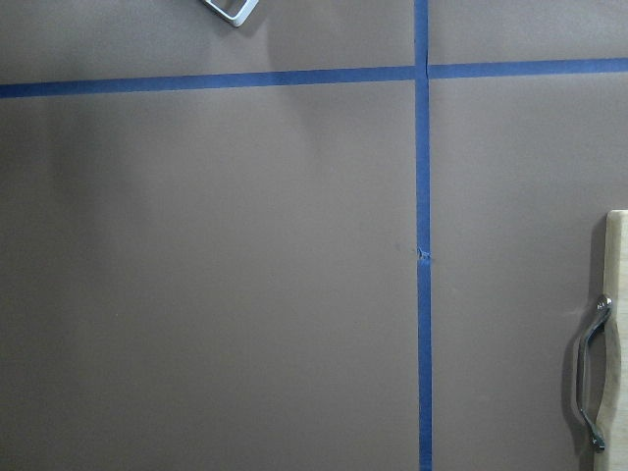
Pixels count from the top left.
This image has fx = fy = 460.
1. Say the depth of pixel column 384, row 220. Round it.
~34 cm
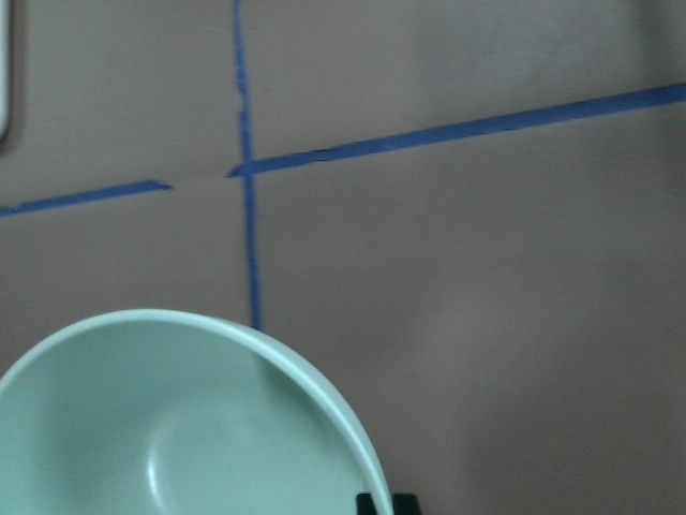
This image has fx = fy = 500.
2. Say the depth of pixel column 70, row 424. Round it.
~19 cm
